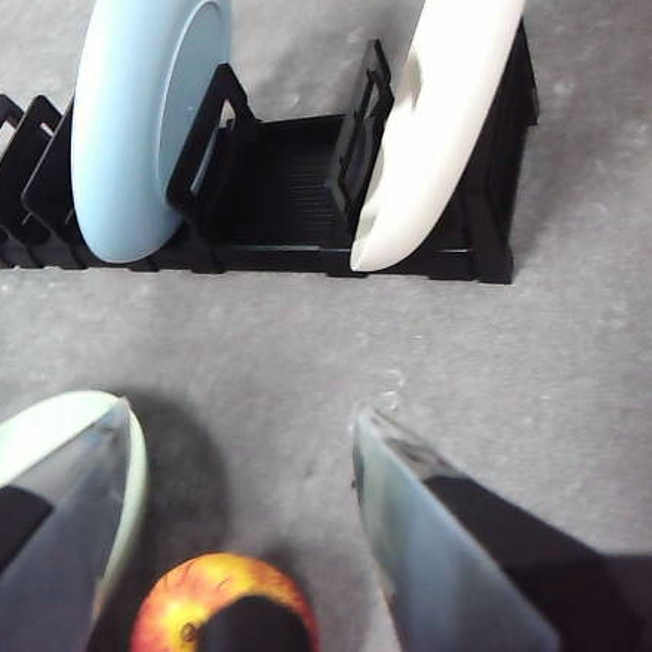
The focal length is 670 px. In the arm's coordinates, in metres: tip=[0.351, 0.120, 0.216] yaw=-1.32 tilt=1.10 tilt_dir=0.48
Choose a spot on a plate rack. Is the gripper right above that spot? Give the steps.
Plate rack: at (268, 200)
Spot straight below the gripper: (439, 638)
Offset right in the picture ≈ -0.060 m
Offset up in the picture ≈ 0.266 m
Picture right, in the arm's axes = (cos(yaw), sin(yaw)) = (cos(-1.32), sin(-1.32)) = (0.248, -0.969)
Picture up, in the arm's axes = (-sin(yaw), cos(yaw)) = (0.969, 0.248)
Move = offset right × picture right + offset up × picture up = -0.060 × (0.248, -0.969) + 0.266 × (0.969, 0.248) = (0.243, 0.124) m
Target = tip + move = (0.351, 0.120) + (0.243, 0.124) = (0.594, 0.244) m
Distance to move = √(0.243² + 0.124²) = 0.273 m
Lined up (within 0.02 m)? 0.273 ≥ 0.02, so no
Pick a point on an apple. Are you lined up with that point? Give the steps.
Apple: at (224, 605)
Spot straight below the gripper: (439, 638)
Offset right in the picture ≈ -0.070 m
Offset up in the picture ≈ 0.005 m
Picture right, in the arm's axes = (cos(yaw), sin(yaw)) = (cos(-1.32), sin(-1.32)) = (0.248, -0.969)
Picture up, in the arm's axes = (-sin(yaw), cos(yaw)) = (0.969, 0.248)
Move = offset right × picture right + offset up × picture up = -0.070 × (0.248, -0.969) + 0.005 × (0.969, 0.248) = (-0.013, 0.069) m
Target = tip + move = (0.351, 0.120) + (-0.013, 0.069) = (0.338, 0.189) m
Distance to move = √((-0.013)² + 0.069²) = 0.070 m
Lined up (within 0.02 m)? 0.070 ≥ 0.02, so no
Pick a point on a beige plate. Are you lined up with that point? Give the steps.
Beige plate: at (439, 105)
Spot straight below the gripper: (439, 638)
Offset right in the picture ≈ 0.054 m
Offset up in the picture ≈ 0.132 m
Picture right, in the arm's axes = (cos(yaw), sin(yaw)) = (cos(-1.32), sin(-1.32)) = (0.248, -0.969)
Picture up, in the arm's axes = (-sin(yaw), cos(yaw)) = (0.969, 0.248)
Move = offset right × picture right + offset up × picture up = 0.054 × (0.248, -0.969) + 0.132 × (0.969, 0.248) = (0.141, -0.020) m
Target = tip + move = (0.351, 0.120) + (0.141, -0.020) = (0.492, 0.100) m
Distance to move = √(0.141² + (-0.020)²) = 0.142 m
Lined up (within 0.02 m)? 0.142 ≥ 0.02, so no
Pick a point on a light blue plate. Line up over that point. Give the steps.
Light blue plate: at (150, 105)
Spot straight below the gripper: (439, 638)
Offset right in the picture ≈ -0.071 m
Offset up in the picture ≈ 0.210 m
Picture right, in the arm's axes = (cos(yaw), sin(yaw)) = (cos(-1.32), sin(-1.32)) = (0.248, -0.969)
Picture up, in the arm's axes = (-sin(yaw), cos(yaw)) = (0.969, 0.248)
Move = offset right × picture right + offset up × picture up = -0.071 × (0.248, -0.969) + 0.210 × (0.969, 0.248) = (0.186, 0.121) m
Target = tip + move = (0.351, 0.120) + (0.186, 0.121) = (0.537, 0.241) m
Distance to move = √(0.186² + 0.121²) = 0.222 m
Lined up before moving (within 0.02 m)? 0.222 ≥ 0.02, so no
